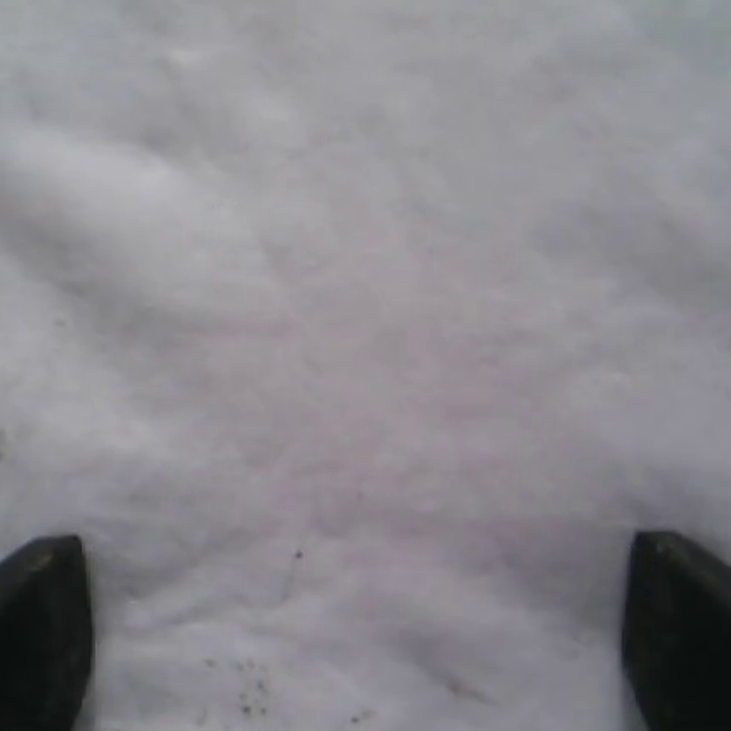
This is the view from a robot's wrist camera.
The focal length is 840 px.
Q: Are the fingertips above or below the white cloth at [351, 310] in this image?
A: below
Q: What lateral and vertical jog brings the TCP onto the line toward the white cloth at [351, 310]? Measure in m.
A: 0.002 left and 0.040 up
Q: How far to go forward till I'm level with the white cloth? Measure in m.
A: 0.009
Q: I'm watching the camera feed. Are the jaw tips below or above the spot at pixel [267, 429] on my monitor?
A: below
